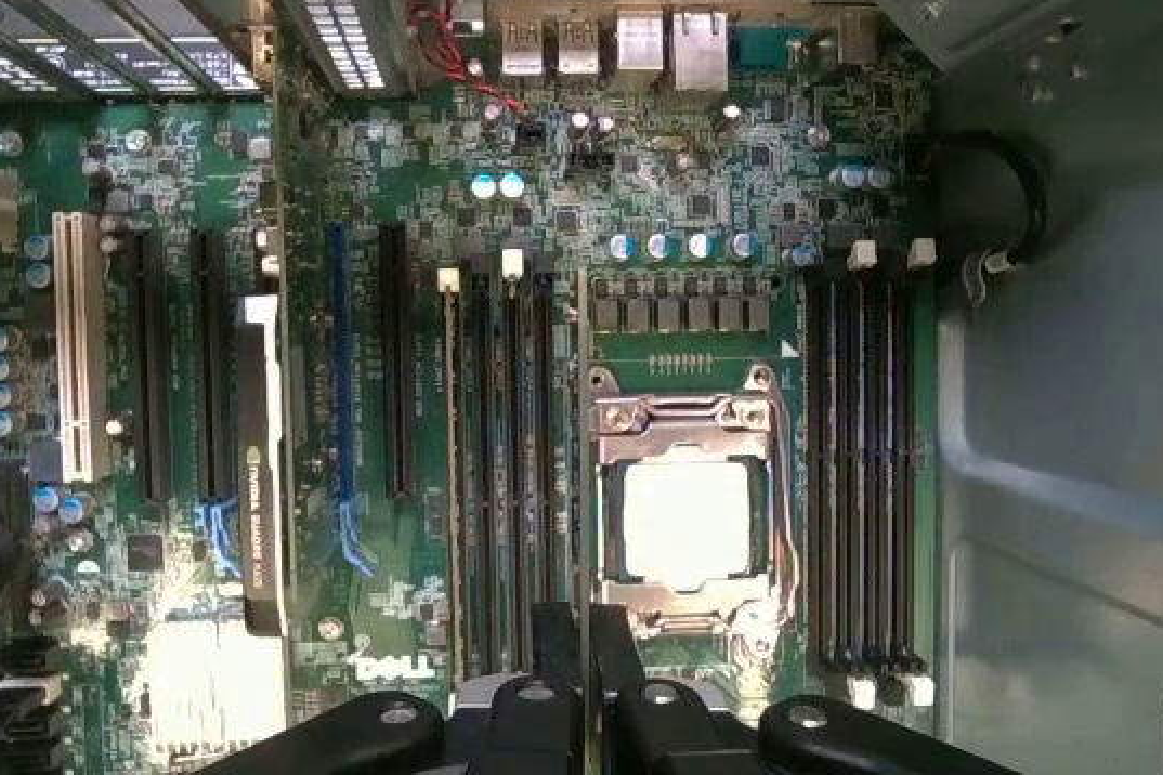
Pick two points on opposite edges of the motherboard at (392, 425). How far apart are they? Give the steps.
Actual span ≈ 31.0 cm
Opposite edges: (21, 462), (932, 372)
Span in the image = sqrt((932 - 21)^2 + (462 - 372)^2) = 915 px
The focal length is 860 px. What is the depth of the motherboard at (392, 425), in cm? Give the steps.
Distance = focal length * actual span / span in the image = 860 * 31.0 / 915 = 29.1 cm
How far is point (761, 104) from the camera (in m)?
0.290
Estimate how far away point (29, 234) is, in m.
0.279
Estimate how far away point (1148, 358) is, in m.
0.203
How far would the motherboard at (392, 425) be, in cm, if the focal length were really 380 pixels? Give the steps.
Distance = focal length * actual span / span in the image = 380 * 31.0 / 915 = 12.9 cm
